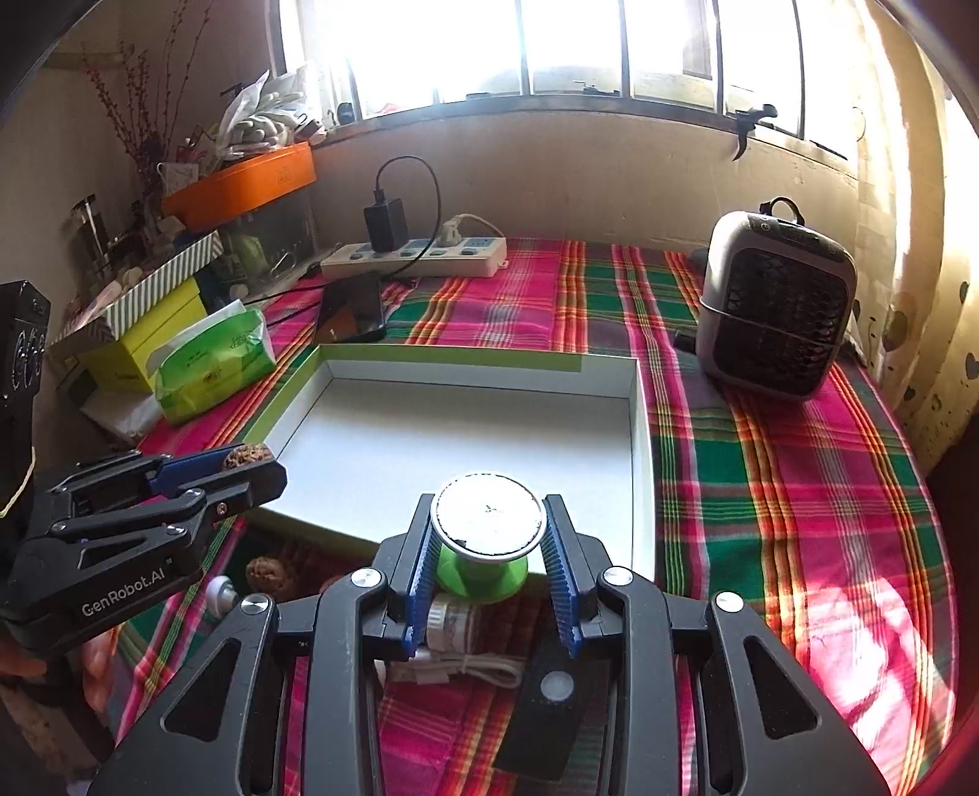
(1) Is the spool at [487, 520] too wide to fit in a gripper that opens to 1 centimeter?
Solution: yep
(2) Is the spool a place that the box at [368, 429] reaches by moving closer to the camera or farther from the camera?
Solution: closer
